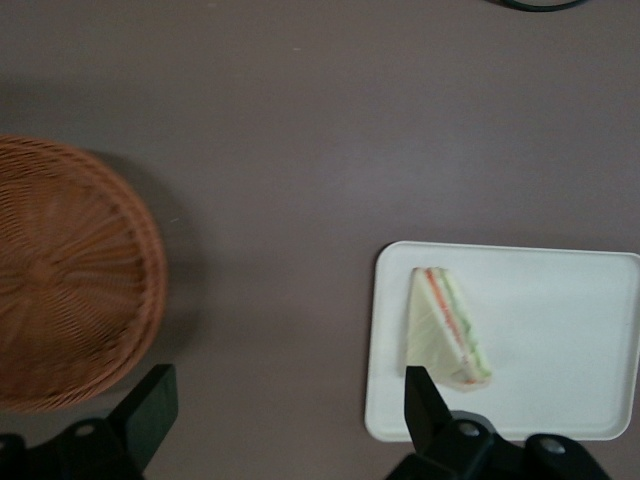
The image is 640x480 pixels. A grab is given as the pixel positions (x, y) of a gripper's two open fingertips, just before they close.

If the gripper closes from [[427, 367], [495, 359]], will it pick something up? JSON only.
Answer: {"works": true}

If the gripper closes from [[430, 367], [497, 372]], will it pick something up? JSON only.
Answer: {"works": true}

